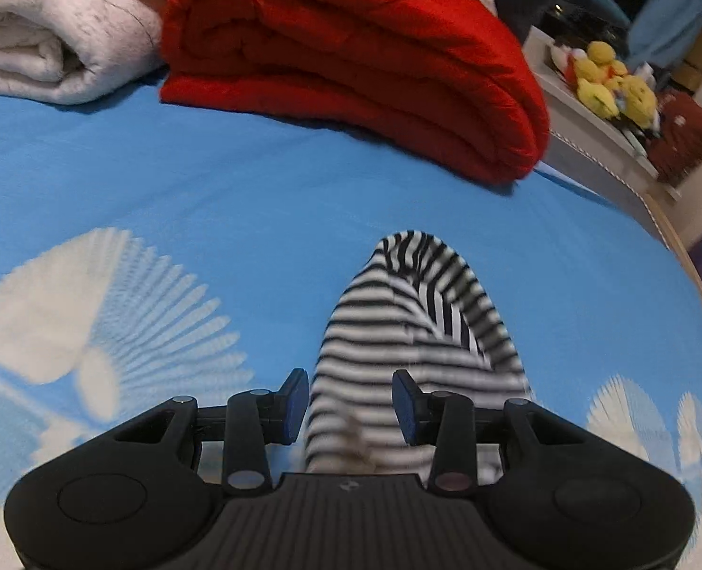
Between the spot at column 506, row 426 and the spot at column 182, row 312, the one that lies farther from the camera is the spot at column 182, row 312.
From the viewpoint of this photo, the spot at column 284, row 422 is 9 centimetres away.
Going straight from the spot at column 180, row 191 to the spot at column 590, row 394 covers 50 centimetres.
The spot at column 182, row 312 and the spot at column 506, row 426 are 24 centimetres apart.
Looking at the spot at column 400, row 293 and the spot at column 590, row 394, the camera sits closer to the spot at column 400, row 293.
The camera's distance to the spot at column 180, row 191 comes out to 31 centimetres.
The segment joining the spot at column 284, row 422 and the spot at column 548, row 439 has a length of 7 centimetres.
